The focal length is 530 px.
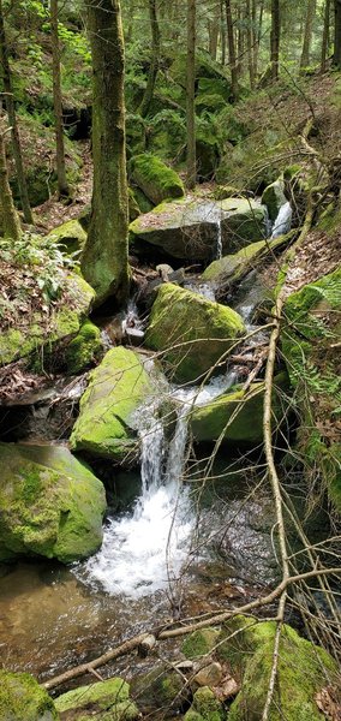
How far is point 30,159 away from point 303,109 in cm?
661

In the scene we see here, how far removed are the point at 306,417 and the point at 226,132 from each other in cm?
1412

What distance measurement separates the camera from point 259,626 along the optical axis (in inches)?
149

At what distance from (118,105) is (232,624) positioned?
24.8ft

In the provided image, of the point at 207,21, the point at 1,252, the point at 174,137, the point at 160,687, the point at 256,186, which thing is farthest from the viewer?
the point at 207,21

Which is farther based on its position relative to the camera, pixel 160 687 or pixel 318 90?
pixel 318 90

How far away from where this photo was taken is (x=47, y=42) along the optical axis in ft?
55.1

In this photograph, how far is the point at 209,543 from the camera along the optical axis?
6062mm

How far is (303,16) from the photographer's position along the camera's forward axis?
24.7 m

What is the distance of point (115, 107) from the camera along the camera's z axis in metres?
8.38

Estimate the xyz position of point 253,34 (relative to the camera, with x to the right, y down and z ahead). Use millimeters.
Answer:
(3449, -13473, 21906)

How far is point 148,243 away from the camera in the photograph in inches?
446

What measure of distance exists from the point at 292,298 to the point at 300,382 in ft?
5.94

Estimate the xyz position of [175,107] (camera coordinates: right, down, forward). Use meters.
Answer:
(0.18, -8.37, 17.56)

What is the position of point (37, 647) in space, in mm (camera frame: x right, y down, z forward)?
(-1184, 2556, 4730)

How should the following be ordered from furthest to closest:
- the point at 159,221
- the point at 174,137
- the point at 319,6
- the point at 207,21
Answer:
the point at 319,6, the point at 207,21, the point at 174,137, the point at 159,221

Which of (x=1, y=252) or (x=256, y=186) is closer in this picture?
(x=1, y=252)

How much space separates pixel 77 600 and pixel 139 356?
375 cm

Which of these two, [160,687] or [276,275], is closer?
[160,687]

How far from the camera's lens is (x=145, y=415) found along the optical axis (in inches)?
268

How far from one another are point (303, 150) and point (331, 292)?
3003 mm

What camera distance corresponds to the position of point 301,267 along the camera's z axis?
709 centimetres

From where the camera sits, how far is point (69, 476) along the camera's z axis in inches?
243
